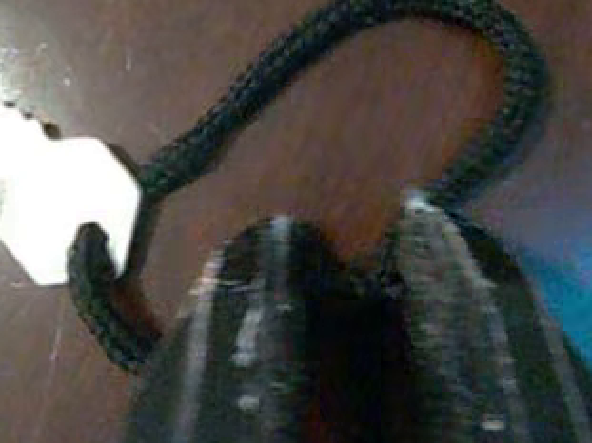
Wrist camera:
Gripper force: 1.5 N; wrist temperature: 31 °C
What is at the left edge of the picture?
It is a shiny, pale piece that looks like a key, with a black cord through its hole.
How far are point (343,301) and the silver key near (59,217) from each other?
4.7 cm.
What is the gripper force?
1.5 N
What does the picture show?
A dark gripper is close to a loop of black cord threaded through a shiny, pale key-like piece on a brown surface.
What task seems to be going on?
Grasping or handling a corded key
